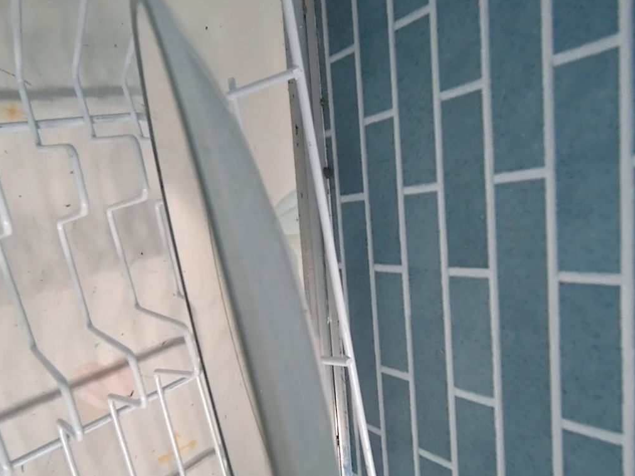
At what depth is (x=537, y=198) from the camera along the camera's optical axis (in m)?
0.28

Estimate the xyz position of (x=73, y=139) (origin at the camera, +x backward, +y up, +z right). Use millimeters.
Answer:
(-249, 52, -138)

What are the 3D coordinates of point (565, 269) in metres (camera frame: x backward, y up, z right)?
(-0.268, -0.020, 0.160)

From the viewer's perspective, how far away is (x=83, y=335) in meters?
0.25

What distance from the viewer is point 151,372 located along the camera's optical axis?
271mm

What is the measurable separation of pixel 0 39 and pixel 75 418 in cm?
18.7

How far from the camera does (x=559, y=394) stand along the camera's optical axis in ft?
0.90

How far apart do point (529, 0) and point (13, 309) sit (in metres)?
0.35

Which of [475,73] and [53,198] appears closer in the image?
[53,198]

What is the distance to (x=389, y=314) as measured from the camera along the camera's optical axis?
0.39 m

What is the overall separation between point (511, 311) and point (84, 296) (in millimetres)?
279

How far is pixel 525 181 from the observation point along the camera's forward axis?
0.28 m

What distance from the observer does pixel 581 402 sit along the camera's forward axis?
0.27m

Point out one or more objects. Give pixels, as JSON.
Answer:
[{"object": "held plate", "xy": [237, 259]}]

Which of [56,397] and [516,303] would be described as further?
[516,303]

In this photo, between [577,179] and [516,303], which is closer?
[577,179]

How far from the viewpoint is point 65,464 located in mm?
239

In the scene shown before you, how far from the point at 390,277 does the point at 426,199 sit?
0.253 ft
